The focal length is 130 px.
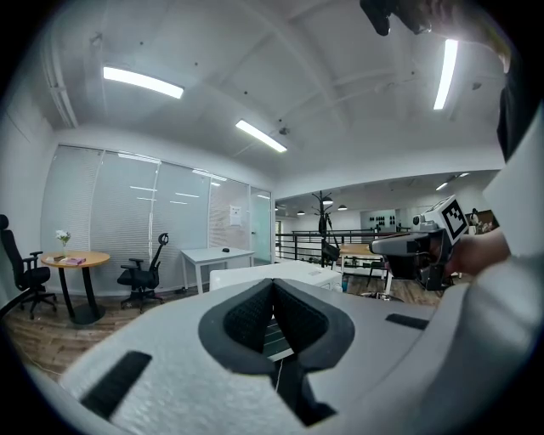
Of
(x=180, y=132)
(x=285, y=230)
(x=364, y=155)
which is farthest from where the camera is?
(x=285, y=230)

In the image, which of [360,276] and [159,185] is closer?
[159,185]

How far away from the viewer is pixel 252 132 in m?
2.03

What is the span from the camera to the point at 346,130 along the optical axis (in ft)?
8.79

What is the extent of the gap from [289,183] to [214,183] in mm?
2243

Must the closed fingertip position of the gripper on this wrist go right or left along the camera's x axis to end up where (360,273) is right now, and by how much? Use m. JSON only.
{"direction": "right", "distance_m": 2.006}

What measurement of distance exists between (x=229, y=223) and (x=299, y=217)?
3.19m

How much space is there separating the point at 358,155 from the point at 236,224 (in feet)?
11.24

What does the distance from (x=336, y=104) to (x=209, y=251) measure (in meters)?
3.90

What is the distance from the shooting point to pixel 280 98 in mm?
2086

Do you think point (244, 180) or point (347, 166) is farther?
point (244, 180)

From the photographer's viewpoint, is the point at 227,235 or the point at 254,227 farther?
the point at 254,227

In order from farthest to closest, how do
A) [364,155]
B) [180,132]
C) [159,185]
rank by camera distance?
[364,155], [180,132], [159,185]

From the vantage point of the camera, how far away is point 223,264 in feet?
8.87

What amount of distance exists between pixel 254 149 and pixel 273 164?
961mm

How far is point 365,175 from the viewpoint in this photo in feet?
8.14

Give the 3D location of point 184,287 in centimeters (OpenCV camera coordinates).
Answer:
(-165.0, 134.6, 197.2)

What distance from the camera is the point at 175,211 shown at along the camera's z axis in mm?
2057

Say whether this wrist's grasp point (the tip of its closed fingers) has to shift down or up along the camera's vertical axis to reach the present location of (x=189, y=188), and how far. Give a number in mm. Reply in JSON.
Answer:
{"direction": "up", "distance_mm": 627}

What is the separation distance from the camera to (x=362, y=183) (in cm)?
255.1

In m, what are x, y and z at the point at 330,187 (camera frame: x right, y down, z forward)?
(1.504, -0.753, 3.055)

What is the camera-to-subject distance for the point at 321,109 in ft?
7.03

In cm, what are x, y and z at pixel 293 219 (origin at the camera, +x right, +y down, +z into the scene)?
(95.0, 12.1, 535.3)

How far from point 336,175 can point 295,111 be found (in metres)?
1.82

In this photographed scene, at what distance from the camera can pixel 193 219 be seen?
90.90 inches

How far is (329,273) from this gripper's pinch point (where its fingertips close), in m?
0.38

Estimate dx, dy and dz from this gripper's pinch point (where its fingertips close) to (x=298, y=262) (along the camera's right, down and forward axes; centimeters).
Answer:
(12.3, 16.2, 47.2)
